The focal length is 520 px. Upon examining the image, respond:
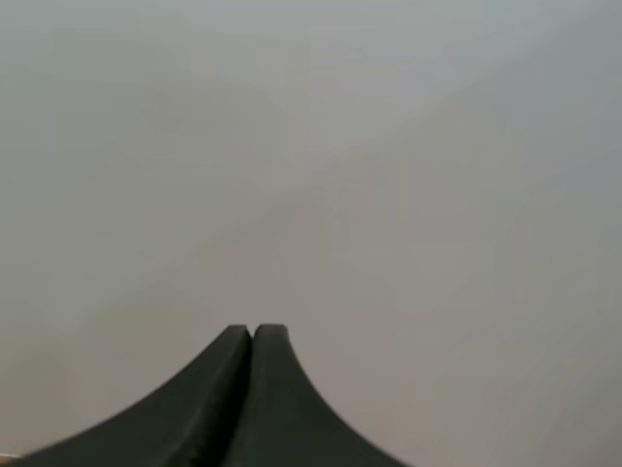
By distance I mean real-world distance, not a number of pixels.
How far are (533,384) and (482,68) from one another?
0.255 m

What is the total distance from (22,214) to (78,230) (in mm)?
39

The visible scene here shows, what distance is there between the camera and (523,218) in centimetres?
32.7

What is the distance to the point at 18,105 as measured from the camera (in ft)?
1.012

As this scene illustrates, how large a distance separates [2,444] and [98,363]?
166mm

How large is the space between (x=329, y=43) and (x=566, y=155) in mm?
154

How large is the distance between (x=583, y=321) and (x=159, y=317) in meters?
0.309

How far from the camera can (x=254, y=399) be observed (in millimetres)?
81

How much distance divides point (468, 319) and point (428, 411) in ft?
0.333

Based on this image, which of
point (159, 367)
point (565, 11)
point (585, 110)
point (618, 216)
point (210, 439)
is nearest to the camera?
point (210, 439)

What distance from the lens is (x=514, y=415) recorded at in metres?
0.425

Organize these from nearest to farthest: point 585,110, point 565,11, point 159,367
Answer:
point 565,11 → point 585,110 → point 159,367

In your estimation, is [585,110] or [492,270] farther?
[492,270]

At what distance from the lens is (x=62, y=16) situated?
0.911ft

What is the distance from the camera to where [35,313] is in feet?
1.318

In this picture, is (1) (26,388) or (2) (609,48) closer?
(2) (609,48)

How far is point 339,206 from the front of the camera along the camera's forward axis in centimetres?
33.1

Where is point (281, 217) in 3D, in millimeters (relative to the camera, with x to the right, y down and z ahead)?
(-19, -11, 338)

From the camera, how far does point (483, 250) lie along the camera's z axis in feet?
1.120

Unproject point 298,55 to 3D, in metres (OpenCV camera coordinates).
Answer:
(-0.007, -0.098, 0.281)

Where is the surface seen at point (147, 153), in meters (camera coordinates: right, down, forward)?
(-0.101, -0.050, 0.320)

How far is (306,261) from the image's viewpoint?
1.168ft

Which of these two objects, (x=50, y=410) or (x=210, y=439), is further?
(x=50, y=410)
